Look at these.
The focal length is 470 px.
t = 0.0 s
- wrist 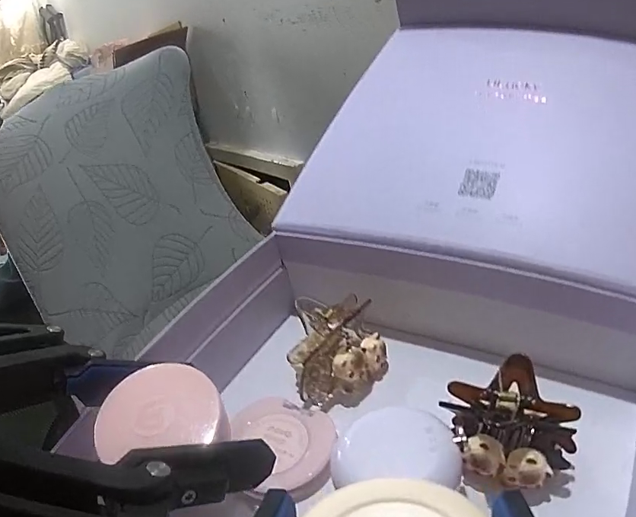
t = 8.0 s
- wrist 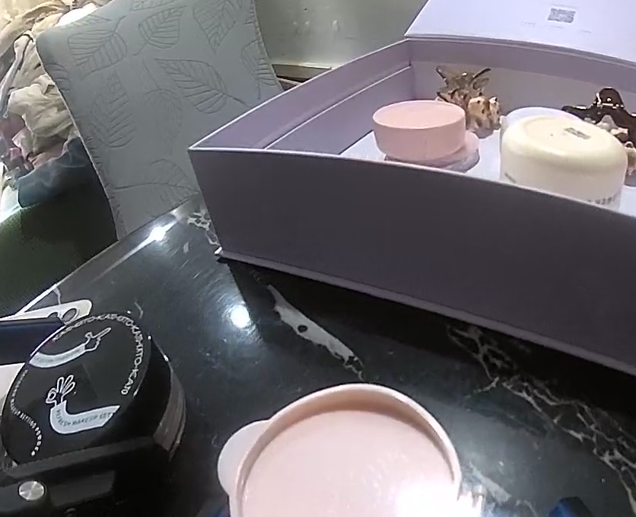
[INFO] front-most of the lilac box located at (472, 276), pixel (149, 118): lilac box located at (472, 276)
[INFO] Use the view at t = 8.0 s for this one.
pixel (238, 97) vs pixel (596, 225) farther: pixel (238, 97)
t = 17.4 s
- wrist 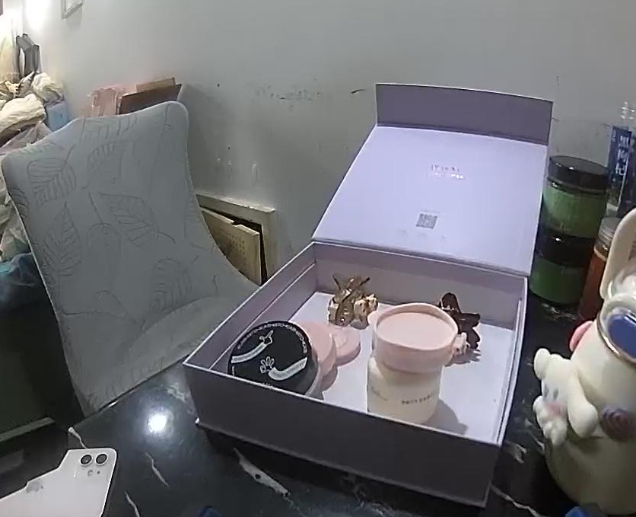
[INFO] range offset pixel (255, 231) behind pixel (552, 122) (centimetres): 54.0
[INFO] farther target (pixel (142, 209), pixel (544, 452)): pixel (142, 209)
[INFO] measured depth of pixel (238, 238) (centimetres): 113.2
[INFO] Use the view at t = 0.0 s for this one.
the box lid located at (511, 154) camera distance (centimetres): 23.5
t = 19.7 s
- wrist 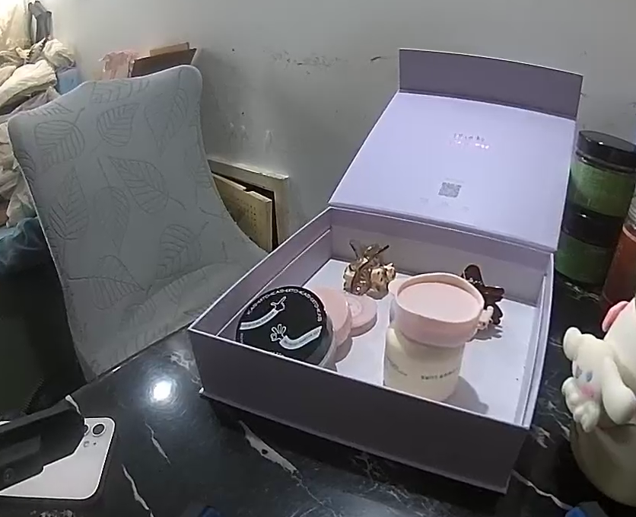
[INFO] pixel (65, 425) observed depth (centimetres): 13.6
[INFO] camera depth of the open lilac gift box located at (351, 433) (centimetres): 27.3
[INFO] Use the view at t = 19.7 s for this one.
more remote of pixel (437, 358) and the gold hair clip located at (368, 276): gold hair clip located at (368, 276)
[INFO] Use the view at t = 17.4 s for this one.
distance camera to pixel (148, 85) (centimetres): 121.0
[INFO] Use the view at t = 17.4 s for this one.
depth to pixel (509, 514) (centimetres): 24.5
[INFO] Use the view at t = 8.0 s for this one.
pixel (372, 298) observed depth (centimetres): 18.6
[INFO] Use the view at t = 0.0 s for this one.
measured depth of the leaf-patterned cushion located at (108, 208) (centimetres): 73.8
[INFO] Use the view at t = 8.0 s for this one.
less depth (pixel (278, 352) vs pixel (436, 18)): pixel (278, 352)
